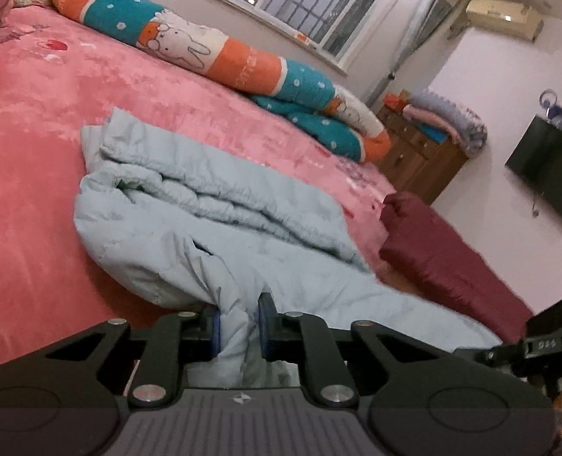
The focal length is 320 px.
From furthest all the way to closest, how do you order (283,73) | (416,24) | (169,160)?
(416,24) → (283,73) → (169,160)

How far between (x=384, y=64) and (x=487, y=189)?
1.464 m

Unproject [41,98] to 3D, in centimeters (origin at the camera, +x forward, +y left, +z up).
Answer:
(37.7, 38.0, 21.0)

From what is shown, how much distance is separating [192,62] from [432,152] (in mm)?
1614

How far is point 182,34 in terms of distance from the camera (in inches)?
34.69

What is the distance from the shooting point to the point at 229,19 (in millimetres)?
2122

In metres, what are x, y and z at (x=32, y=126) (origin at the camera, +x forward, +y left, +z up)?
(0.319, 0.330, 0.137)

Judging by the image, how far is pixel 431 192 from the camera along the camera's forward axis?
2.068 m

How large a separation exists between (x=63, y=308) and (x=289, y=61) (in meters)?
1.192

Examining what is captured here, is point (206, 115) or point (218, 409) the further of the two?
point (206, 115)

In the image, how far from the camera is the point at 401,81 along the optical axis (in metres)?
2.524

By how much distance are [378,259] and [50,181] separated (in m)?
0.582

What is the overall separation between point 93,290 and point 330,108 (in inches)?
43.29

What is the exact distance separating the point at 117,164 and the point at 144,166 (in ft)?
0.093

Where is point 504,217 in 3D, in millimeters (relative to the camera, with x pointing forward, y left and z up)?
(1594, -1363, 54)

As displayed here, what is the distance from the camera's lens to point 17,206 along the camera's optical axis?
0.226m

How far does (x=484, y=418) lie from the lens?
0.155ft

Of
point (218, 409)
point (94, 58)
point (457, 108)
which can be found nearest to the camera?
point (218, 409)

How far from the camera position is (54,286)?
0.672 ft

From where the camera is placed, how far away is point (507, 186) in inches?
63.84

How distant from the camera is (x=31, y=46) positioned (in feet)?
1.543

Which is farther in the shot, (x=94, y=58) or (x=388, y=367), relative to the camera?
(x=94, y=58)

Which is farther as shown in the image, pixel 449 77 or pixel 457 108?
pixel 449 77
